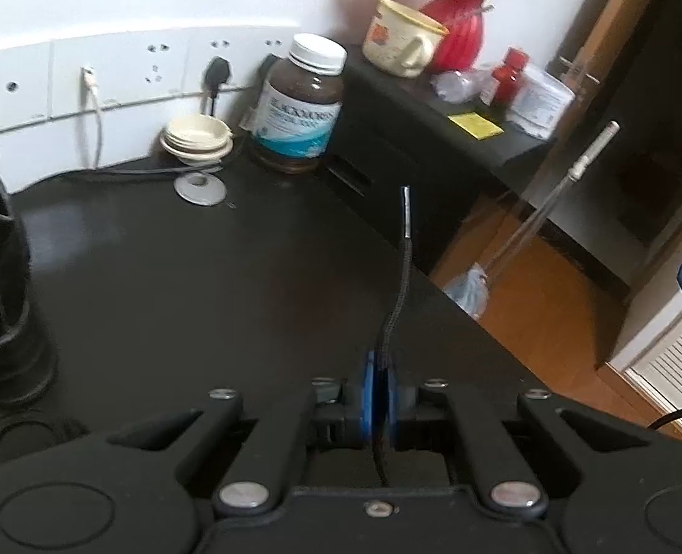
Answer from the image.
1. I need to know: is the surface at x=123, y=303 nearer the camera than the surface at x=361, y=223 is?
yes
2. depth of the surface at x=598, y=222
257.6 cm, roughly.
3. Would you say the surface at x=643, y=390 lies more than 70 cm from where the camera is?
yes
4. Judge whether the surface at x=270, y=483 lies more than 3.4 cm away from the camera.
yes
